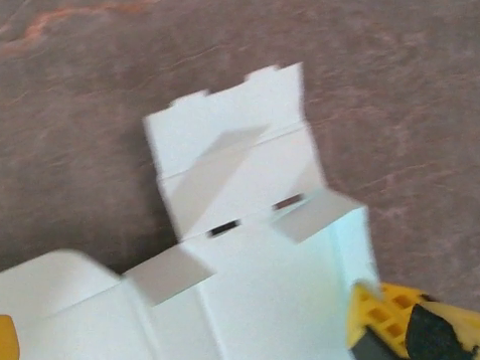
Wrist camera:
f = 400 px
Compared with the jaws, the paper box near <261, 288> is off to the right.
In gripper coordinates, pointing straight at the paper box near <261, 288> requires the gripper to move down.
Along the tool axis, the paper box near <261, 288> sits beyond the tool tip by 0.131m.
